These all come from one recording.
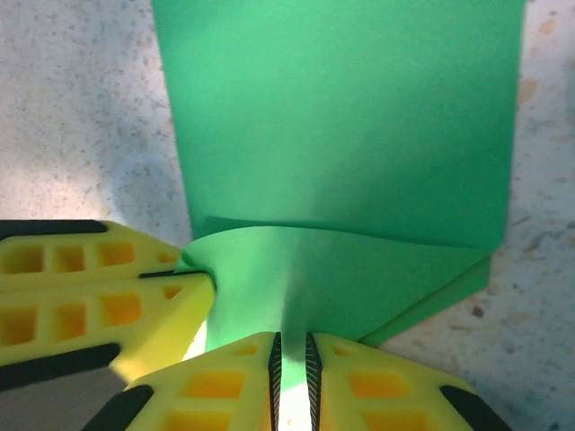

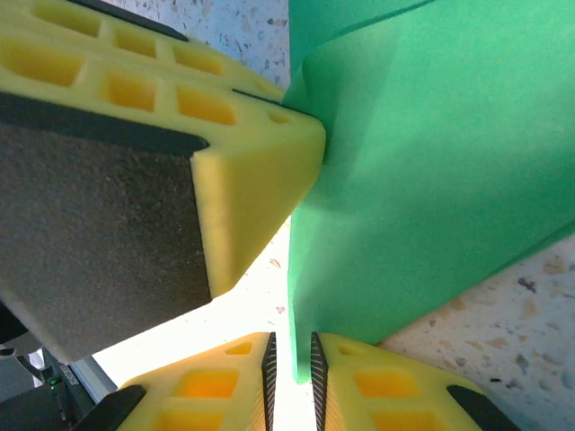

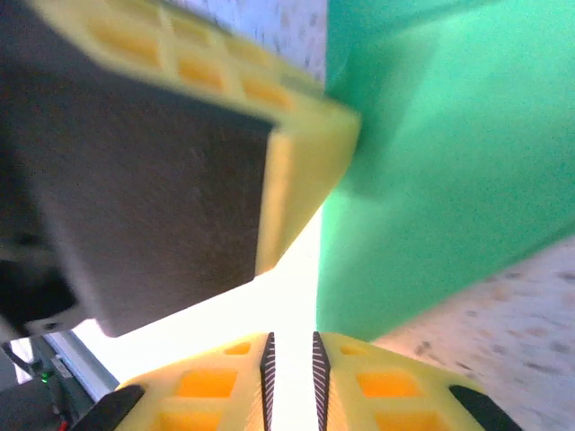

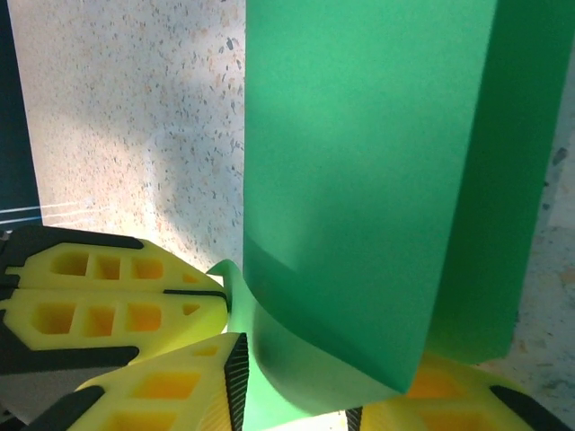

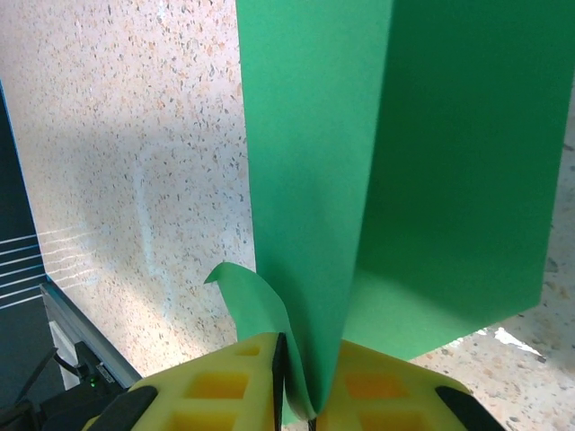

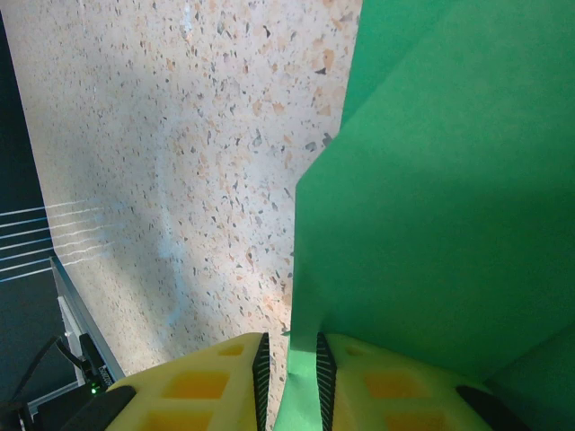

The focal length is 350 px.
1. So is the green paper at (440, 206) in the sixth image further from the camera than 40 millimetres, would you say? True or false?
true
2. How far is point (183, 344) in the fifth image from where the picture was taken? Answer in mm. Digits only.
246
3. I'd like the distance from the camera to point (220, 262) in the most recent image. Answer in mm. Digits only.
134
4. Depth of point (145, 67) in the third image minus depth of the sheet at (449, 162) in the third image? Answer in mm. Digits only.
-28
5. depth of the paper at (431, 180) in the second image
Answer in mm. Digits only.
65
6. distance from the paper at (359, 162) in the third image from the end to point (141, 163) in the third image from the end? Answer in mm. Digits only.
171
